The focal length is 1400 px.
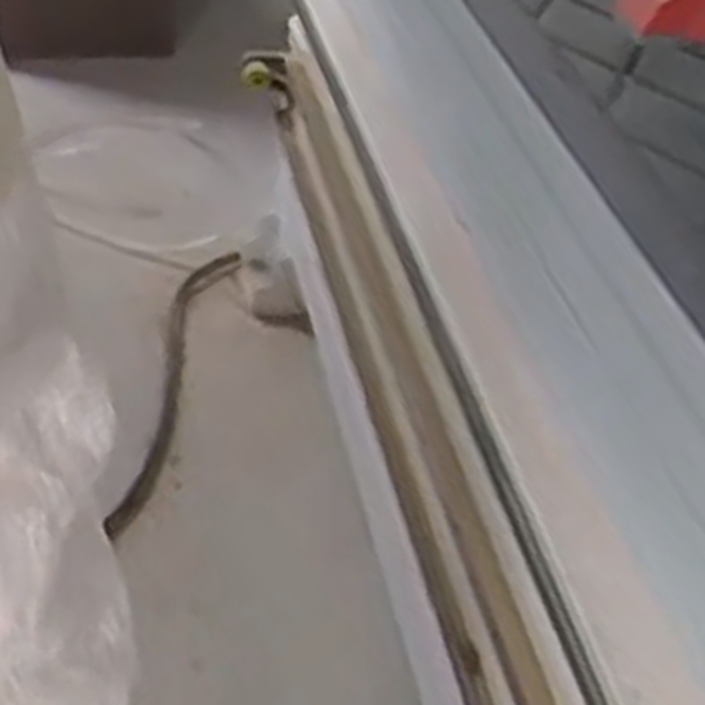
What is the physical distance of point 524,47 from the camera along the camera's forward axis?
3.924 ft

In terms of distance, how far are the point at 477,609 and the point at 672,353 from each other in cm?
36.2

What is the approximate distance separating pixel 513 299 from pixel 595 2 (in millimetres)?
317

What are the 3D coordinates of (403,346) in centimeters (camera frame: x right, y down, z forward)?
(5.2, -0.7, 139.8)

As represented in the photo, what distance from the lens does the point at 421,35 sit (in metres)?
1.435

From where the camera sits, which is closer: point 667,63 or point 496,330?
point 496,330

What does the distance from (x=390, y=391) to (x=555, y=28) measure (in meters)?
0.410

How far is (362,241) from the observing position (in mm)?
1590

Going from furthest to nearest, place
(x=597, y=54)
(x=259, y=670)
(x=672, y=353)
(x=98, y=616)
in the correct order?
(x=259, y=670), (x=597, y=54), (x=672, y=353), (x=98, y=616)

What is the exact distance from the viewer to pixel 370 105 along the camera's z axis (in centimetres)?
158.7

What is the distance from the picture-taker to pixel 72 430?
409mm

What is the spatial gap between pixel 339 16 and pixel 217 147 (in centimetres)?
80.9

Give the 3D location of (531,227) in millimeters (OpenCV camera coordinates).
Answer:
(145, -101, 1125)

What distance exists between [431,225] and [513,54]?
8.09 inches

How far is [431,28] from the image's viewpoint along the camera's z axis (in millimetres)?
1405

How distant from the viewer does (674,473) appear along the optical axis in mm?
884

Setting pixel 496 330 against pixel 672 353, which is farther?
pixel 496 330

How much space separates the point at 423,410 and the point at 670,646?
487 mm

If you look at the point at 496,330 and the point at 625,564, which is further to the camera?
the point at 496,330

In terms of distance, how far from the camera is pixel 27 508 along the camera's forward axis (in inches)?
15.33

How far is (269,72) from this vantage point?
2.090m

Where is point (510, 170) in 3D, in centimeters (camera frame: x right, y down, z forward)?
(13.4, -15.4, 117.2)

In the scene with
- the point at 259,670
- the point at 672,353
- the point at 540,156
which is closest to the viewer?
the point at 672,353
